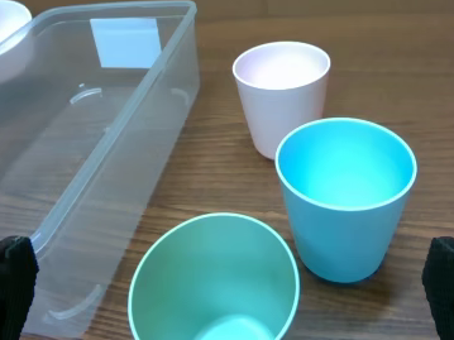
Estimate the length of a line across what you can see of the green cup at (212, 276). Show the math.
Real span ≈ 7.4 cm
Endpoints: (134, 276), (297, 276)
Span in pixels = 297 − 134 = 163 px
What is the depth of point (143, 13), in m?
0.444
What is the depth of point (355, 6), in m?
0.583
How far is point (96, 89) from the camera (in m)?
0.506
